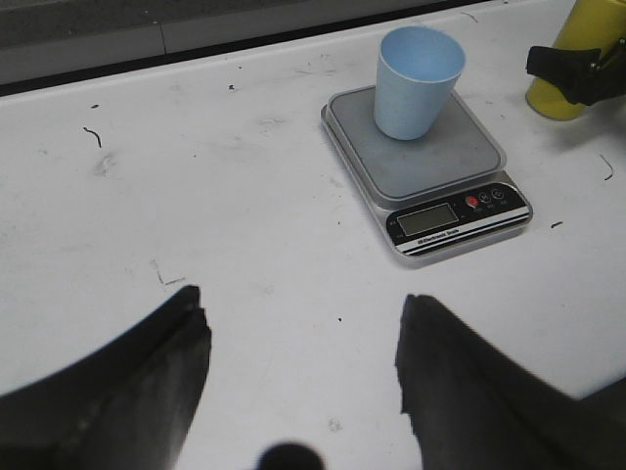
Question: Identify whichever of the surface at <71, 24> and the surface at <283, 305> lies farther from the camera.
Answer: The surface at <71, 24> is more distant.

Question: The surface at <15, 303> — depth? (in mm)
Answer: It's roughly 388mm from the lens.

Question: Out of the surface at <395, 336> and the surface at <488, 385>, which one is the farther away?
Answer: I think the surface at <395, 336>.

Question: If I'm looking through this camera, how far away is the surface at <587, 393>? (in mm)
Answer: The surface at <587, 393> sits about 380mm away.

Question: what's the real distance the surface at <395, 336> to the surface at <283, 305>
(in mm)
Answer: Close to 96mm.

